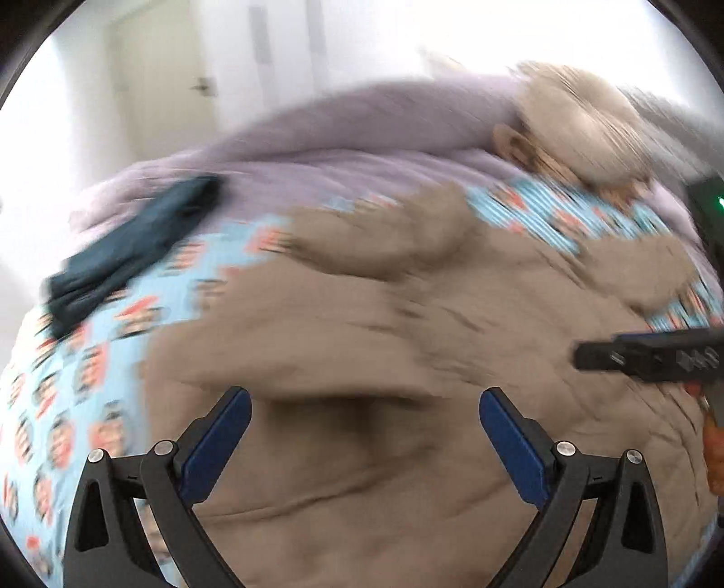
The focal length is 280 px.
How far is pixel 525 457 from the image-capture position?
0.212ft

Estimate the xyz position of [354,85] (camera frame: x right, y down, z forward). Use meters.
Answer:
(-0.023, -0.561, 0.538)

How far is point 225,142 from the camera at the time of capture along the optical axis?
0.560m

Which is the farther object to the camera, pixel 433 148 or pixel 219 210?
pixel 433 148

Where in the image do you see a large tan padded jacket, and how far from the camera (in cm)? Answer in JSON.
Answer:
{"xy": [385, 326], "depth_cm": 24.5}

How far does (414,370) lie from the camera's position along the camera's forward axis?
0.683ft

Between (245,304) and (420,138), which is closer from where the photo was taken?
(245,304)

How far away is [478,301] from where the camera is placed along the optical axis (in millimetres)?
269

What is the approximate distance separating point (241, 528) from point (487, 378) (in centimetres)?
21.5

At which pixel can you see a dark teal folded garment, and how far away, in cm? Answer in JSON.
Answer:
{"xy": [131, 253], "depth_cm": 34.2}

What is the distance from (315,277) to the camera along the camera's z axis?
0.868ft

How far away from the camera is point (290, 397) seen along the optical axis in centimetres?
18.6

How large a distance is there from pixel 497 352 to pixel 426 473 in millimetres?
124

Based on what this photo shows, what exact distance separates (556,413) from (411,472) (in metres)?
0.125

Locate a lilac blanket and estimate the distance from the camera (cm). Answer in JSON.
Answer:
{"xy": [362, 131], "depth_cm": 55.9}

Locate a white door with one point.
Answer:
[159,82]

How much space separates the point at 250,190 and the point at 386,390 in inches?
18.91

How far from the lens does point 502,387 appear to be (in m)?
0.198

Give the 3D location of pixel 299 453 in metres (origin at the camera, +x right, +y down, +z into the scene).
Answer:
(-0.043, 0.096, 0.163)

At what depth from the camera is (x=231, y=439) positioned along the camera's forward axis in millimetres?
84

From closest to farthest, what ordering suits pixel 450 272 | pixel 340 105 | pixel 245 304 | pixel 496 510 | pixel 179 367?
pixel 496 510 → pixel 179 367 → pixel 245 304 → pixel 450 272 → pixel 340 105
